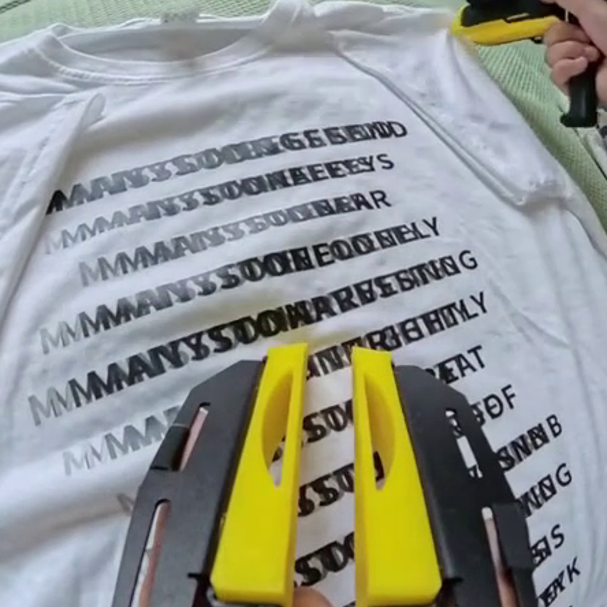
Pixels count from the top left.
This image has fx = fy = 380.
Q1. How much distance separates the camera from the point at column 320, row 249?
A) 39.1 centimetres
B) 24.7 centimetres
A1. B)

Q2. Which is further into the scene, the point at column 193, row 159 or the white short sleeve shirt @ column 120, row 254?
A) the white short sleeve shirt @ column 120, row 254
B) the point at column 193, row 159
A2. B)

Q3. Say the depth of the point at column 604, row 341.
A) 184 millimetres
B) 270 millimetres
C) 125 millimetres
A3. B)

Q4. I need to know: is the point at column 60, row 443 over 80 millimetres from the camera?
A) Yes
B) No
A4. A)

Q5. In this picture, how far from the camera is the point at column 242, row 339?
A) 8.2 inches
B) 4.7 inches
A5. A)

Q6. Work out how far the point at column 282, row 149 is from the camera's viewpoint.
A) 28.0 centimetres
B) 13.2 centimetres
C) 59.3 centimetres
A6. A)

